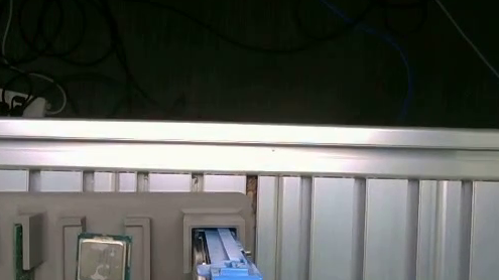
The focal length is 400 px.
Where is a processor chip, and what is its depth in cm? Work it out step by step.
Position in the image: (103, 254)
Edge pixels: (78, 259), (128, 262)
Size in the image = sqrt((128 - 78)**2 + (262 - 259)**2) = 50 px
Real size ~ 3.5 cm
Depth = focal length * real size / size in the image = 400 * 3.5 / 50 = 28.0 cm
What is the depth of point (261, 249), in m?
0.292
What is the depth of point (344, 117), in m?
1.114
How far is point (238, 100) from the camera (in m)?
1.108
